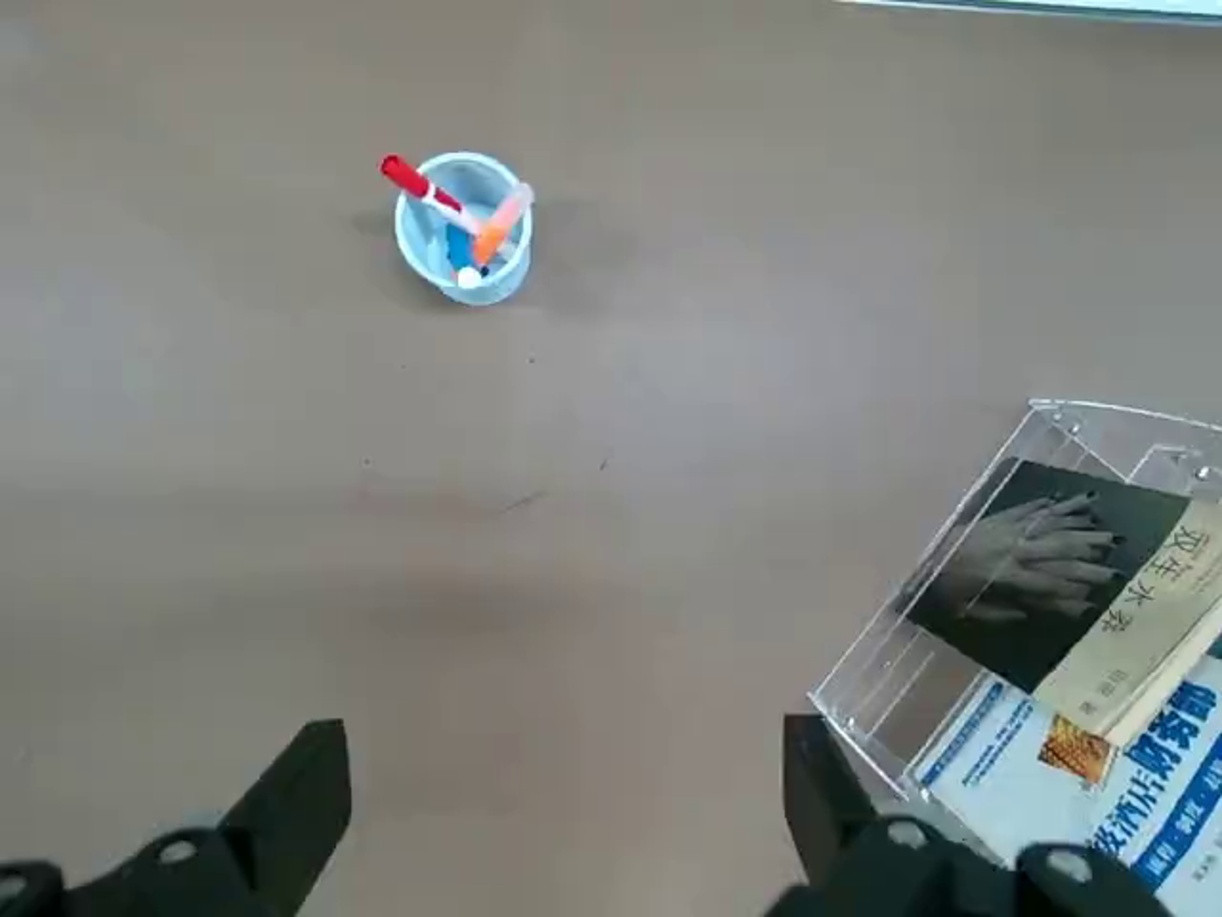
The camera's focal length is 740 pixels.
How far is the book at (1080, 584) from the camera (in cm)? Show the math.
Actual size ≈ 16.2 cm
Edge pixels: (1016, 685), (1143, 487)
Apparent size = √((1143 − 1016)² + (685 − 487)²) = 235 px
Distance = focal length × actual size / apparent size = 740 × 16.2 / 235 = 51.0 cm
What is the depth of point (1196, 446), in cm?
61.8
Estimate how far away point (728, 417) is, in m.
0.61
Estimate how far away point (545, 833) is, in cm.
61.6
